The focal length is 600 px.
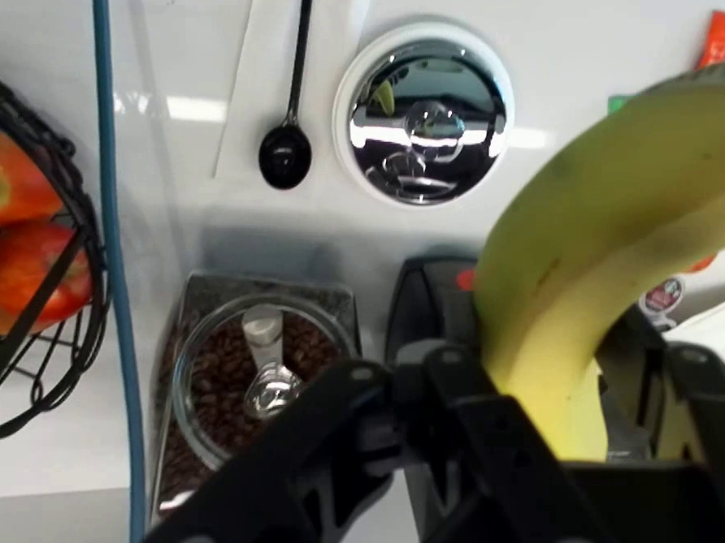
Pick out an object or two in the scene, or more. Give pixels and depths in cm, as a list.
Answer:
- banana (598, 197): 12.0 cm

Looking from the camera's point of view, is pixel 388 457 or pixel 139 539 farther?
pixel 139 539

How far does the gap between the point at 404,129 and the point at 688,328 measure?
408 millimetres

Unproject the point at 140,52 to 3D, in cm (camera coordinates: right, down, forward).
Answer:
(-15.4, -15.4, 43.7)

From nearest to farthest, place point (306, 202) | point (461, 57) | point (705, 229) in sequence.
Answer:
point (705, 229), point (461, 57), point (306, 202)

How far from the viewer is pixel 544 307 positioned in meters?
0.131

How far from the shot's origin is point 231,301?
421mm

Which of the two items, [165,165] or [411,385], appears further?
[165,165]

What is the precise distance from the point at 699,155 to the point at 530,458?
66 mm

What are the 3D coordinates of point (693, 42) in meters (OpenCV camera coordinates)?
(0.282, -0.196, 0.483)

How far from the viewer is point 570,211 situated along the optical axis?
0.125 m

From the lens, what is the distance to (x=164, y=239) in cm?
50.6

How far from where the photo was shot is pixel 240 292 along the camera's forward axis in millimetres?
435

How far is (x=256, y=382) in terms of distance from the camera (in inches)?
18.22

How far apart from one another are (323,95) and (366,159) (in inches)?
2.30

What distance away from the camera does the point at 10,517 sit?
1.951 feet

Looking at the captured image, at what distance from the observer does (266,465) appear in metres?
0.096

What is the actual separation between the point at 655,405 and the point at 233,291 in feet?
1.157
